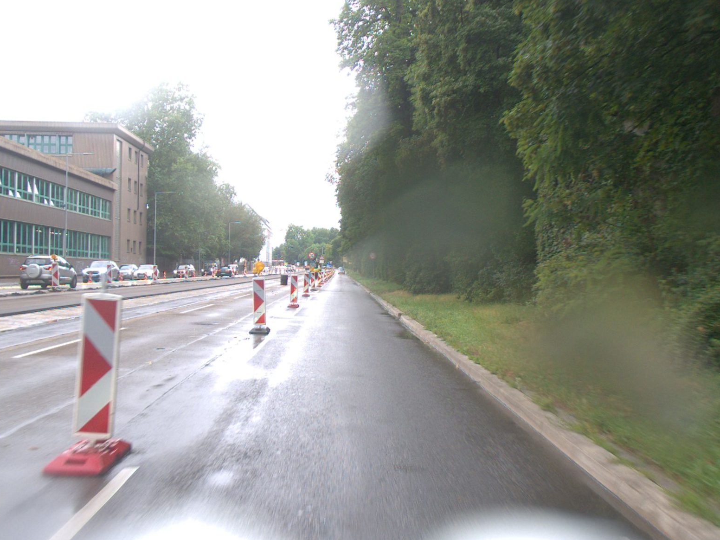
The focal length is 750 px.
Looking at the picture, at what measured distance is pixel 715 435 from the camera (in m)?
5.87

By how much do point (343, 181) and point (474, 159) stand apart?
137 ft

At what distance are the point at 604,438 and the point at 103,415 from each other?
4061mm

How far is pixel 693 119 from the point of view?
1625cm

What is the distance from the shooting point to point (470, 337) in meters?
14.9

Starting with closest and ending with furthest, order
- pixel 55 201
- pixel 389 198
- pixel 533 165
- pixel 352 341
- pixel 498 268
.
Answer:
pixel 533 165, pixel 352 341, pixel 498 268, pixel 389 198, pixel 55 201

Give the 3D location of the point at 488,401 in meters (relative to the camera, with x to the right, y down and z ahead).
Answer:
(1.56, 1.52, 9.10)

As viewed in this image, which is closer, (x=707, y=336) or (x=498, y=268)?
(x=707, y=336)

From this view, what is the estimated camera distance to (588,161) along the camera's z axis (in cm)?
1224

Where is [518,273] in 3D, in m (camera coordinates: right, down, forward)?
(5.11, 0.09, 24.08)

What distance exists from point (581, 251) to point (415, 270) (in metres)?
25.7

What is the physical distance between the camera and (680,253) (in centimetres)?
1268

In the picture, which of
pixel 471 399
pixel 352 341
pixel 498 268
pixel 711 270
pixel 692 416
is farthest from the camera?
pixel 498 268

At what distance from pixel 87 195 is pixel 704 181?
73853 millimetres

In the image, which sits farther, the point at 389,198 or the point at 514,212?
the point at 389,198

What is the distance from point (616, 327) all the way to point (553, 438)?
6.53 m

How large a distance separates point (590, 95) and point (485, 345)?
4.55m

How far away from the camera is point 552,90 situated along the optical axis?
467 inches

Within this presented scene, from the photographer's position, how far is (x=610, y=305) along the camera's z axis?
40.1 feet

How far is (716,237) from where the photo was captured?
11.4m

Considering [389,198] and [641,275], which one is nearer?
[641,275]

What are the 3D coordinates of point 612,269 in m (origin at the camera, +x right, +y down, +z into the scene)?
(4.11, 0.00, 12.23)

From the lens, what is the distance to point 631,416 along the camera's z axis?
673 cm
